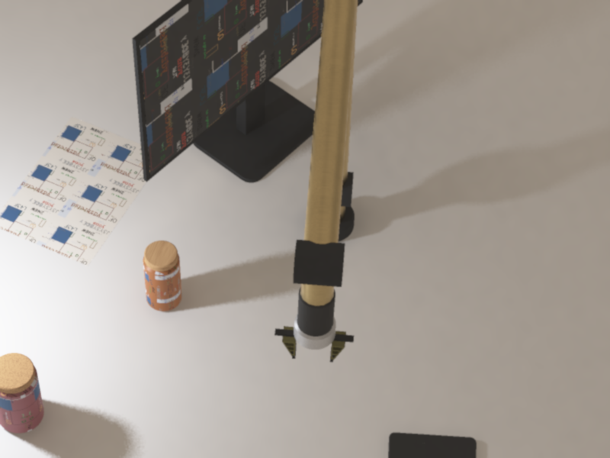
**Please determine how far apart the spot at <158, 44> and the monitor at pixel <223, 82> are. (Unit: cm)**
28

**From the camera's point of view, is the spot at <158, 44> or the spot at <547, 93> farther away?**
spot at <547, 93>

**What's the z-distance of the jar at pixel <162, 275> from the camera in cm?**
325

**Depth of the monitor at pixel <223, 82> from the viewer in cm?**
337

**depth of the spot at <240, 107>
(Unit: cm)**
353

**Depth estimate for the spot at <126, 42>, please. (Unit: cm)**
373

